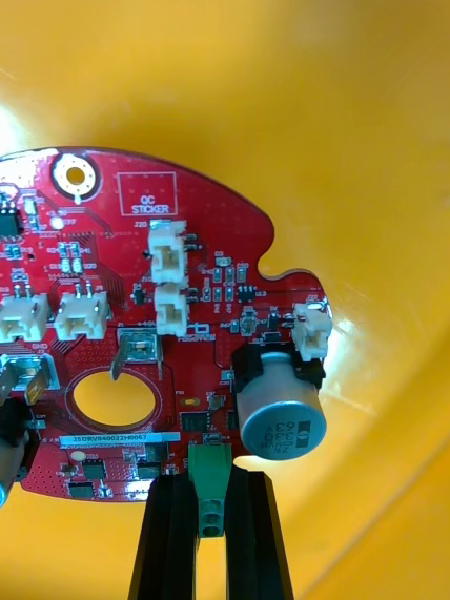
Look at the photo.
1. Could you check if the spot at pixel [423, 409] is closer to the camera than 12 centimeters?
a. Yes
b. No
b
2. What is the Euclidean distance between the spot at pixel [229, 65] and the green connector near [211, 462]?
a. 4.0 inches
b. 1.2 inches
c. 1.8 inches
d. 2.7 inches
a
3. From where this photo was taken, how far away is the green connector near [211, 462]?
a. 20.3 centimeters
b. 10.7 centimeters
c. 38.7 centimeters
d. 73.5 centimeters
b
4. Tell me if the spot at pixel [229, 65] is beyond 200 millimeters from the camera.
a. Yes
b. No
b
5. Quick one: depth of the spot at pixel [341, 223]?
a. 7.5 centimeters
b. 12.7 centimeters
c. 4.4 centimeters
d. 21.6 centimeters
b
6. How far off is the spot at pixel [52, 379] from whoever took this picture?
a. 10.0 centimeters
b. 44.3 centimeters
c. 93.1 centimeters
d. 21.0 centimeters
a
